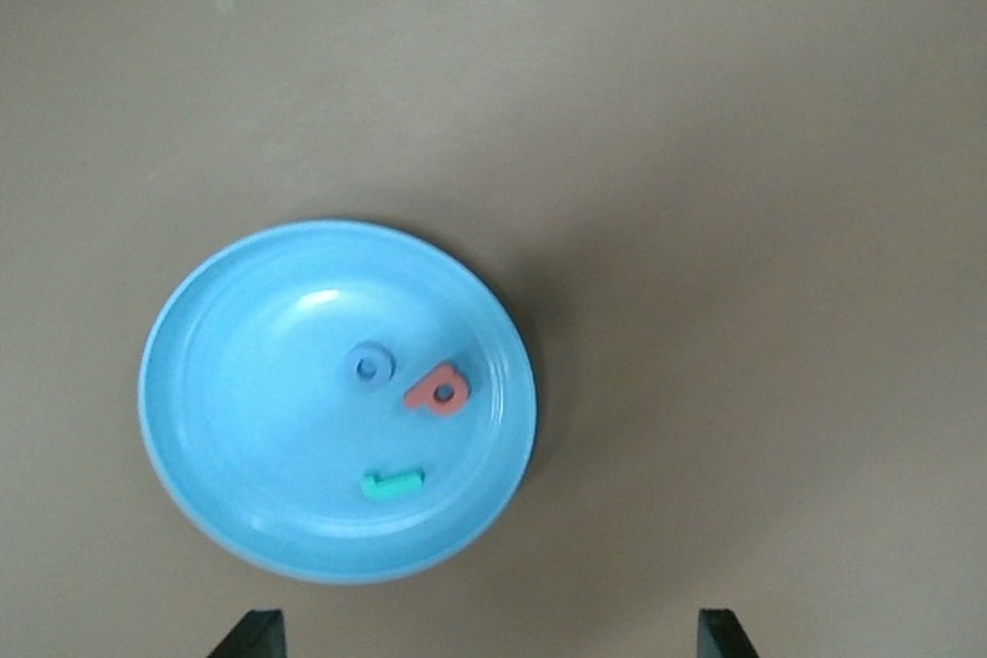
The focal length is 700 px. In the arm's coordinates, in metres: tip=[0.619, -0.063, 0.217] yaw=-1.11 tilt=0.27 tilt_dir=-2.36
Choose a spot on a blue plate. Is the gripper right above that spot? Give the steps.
Blue plate: pixel (247, 476)
Going straight down, the gripper lands at: (482, 341)
Offset right in the picture ≈ -0.130 m
Offset up in the picture ≈ -0.071 m
Picture right, in the arm's axes = (cos(yaw), sin(yaw)) = (cos(-1.11), sin(-1.11)) = (0.445, -0.896)
Picture up, in the arm's axes = (-sin(yaw), cos(yaw)) = (0.896, 0.445)
Move = offset right × picture right + offset up × picture up = -0.130 × (0.445, -0.896) + (-0.071) × (0.896, 0.445) = (-0.121, 0.085) m
New position = tip + move = (0.619, -0.063) + (-0.121, 0.085) = (0.498, 0.022) m
Distance to move = √((-0.121)² + 0.085²) = 0.148 m
Lined up (within 0.02 m)? 0.148 ≥ 0.02, so no
